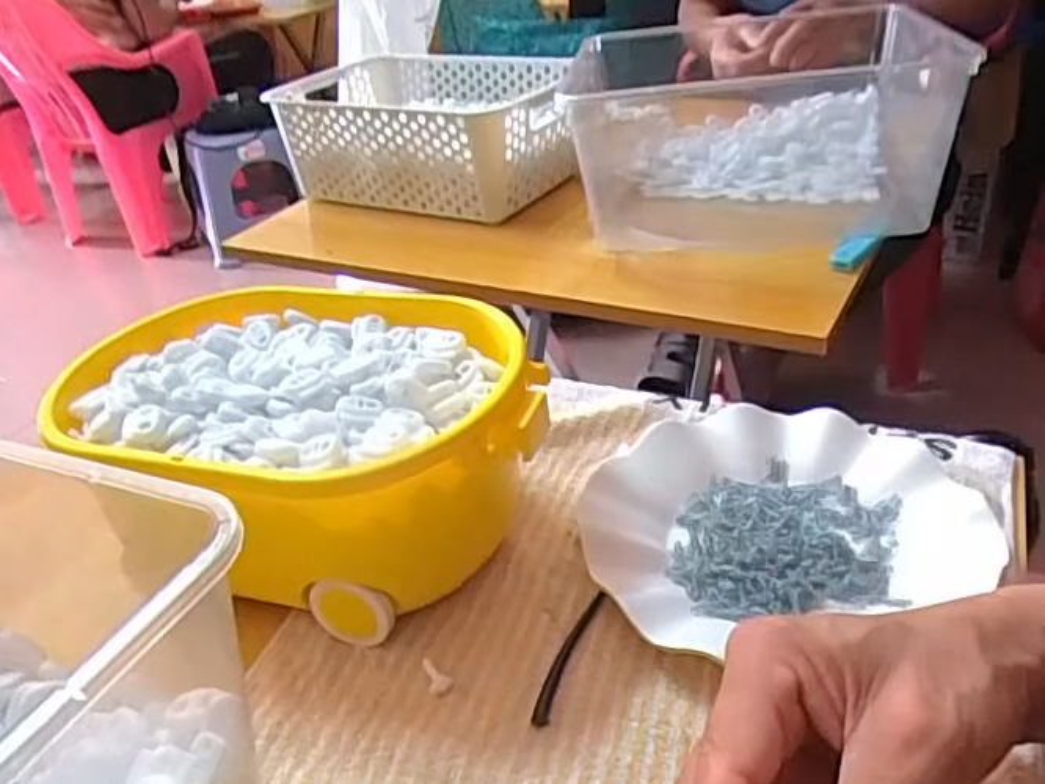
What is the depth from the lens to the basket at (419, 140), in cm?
93.0
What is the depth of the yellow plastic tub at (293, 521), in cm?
45.0
